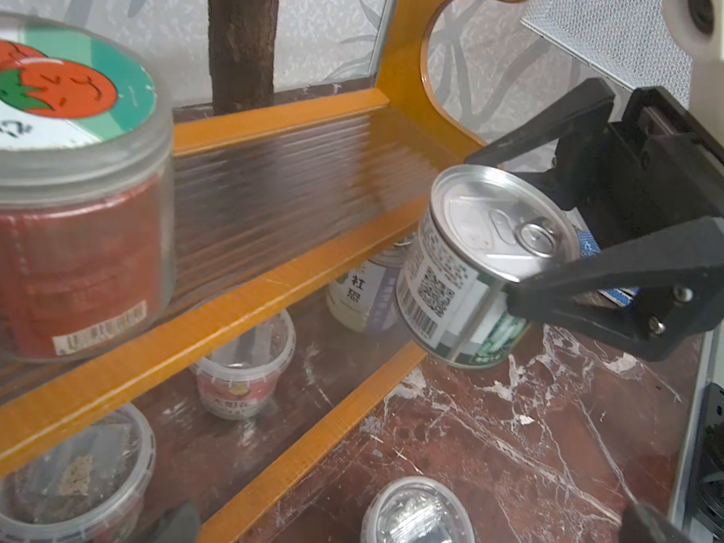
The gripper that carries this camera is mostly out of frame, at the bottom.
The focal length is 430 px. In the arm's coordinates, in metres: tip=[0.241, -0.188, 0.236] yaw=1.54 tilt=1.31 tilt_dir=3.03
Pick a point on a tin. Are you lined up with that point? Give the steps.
Tin: at (464, 275)
Where the gripper would land, going straight down: below the picture
Gap right in the picture ≈ 0.029 m
Gap up in the picture ≈ 0.099 m
Picture right, in the arm's axes = (cos(yaw), sin(yaw)) = (cos(1.54), sin(1.54)) = (0.031, 1.000)
Picture up, in the arm's axes = (-sin(yaw), cos(yaw)) = (-1.000, 0.031)
Move = gap right * picture right + gap up * picture up = 0.029 * (0.031, 1.000) + 0.099 * (-1.000, 0.031) = (-0.098, 0.032) m
New position = tip + move = (0.241, -0.188) + (-0.098, 0.032) = (0.143, -0.156) m
Length of the move = sqrt((-0.098)^2 + 0.032^2) = 0.103 m
Lined up (within 0.02 m)? 0.103 >= 0.02, so no
